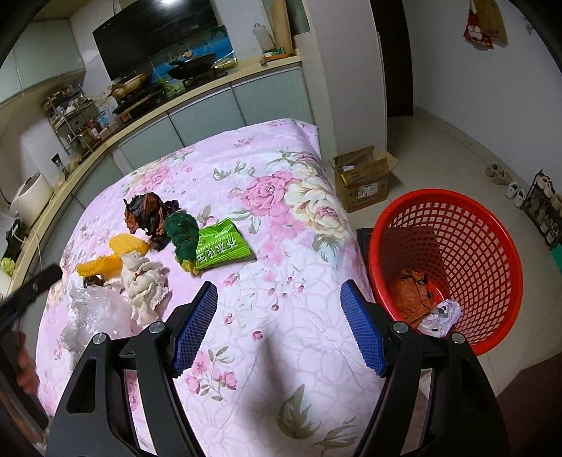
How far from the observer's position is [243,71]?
2.803 ft

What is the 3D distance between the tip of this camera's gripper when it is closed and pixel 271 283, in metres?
0.059

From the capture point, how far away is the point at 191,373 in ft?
0.479

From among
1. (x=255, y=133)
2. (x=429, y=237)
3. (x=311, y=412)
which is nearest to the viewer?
(x=311, y=412)

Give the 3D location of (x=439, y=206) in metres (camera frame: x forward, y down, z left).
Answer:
(0.229, -0.032, -0.214)

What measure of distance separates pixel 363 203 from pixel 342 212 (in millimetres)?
922

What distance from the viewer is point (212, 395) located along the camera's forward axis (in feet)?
0.423

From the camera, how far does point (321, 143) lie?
1177 mm

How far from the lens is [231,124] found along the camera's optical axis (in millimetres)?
1048

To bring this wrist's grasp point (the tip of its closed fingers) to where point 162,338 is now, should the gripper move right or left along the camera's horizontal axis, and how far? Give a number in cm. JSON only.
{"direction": "left", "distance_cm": 4.6}

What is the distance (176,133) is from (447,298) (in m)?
1.285

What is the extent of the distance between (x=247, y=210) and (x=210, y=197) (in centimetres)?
8.2

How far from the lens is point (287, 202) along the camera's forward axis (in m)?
0.249

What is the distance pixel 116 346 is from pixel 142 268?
16.6 cm

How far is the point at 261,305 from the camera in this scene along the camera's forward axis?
0.175 meters

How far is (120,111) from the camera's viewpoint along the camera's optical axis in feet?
2.892

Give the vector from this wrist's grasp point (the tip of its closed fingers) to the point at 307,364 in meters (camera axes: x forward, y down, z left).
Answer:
(0.004, 0.060, -0.019)

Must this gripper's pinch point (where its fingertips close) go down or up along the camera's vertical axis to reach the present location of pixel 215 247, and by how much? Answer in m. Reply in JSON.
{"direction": "up", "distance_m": 0.021}

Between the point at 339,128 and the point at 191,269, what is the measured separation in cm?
96.9

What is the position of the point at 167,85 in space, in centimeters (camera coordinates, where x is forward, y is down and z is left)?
(117.5, -107.0, 82.1)

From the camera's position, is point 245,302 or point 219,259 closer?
point 245,302

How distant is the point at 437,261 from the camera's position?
0.928ft

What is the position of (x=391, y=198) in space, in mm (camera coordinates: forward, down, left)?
(1092, -182, -633)

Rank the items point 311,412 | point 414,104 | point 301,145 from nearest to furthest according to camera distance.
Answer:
point 311,412, point 301,145, point 414,104

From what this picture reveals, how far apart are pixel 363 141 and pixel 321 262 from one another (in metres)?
1.033

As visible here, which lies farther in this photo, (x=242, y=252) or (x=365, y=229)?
(x=365, y=229)
